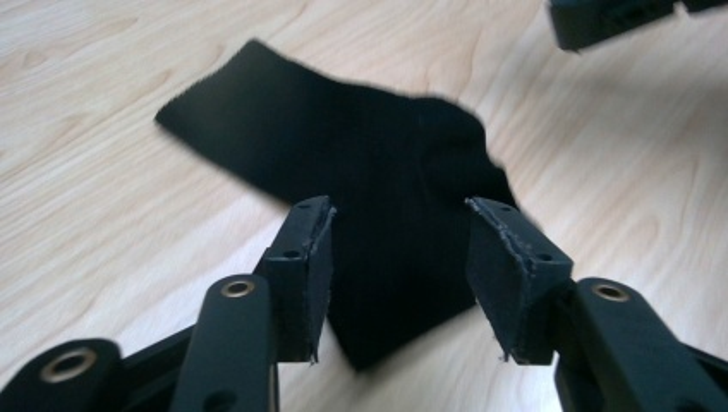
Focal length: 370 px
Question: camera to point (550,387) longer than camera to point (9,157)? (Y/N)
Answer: N

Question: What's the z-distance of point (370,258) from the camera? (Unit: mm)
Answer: 144 millimetres

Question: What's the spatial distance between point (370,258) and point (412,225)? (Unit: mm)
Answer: 23 millimetres

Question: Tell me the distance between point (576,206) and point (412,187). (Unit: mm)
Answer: 72 millimetres

